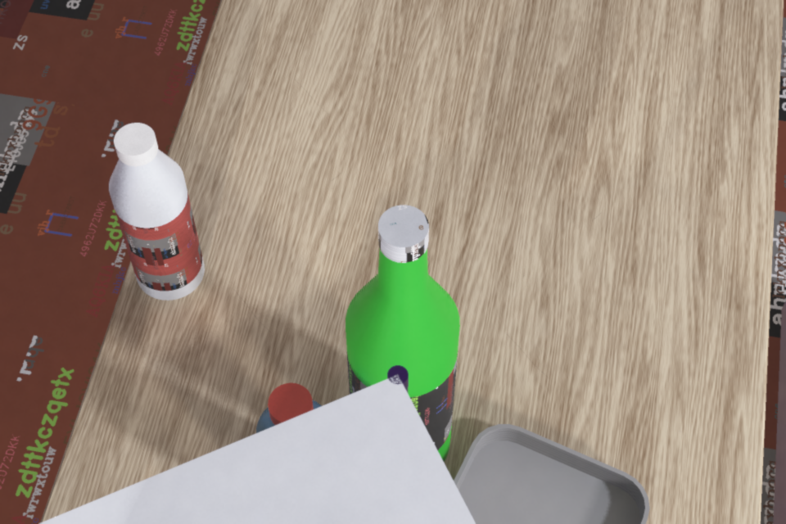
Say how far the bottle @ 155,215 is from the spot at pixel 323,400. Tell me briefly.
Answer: Straight line: 7.8 inches.
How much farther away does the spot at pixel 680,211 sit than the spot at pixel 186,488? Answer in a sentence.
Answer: The gap is 26.4 inches.
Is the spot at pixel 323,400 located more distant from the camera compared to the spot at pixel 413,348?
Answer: Yes.
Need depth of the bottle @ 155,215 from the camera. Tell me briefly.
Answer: 39.5 inches.
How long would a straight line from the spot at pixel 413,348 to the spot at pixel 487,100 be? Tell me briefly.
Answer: About 16.8 inches.
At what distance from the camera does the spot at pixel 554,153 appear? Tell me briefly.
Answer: Somewhere near 46.8 inches.
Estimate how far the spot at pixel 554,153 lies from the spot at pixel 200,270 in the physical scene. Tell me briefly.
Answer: approx 13.0 inches
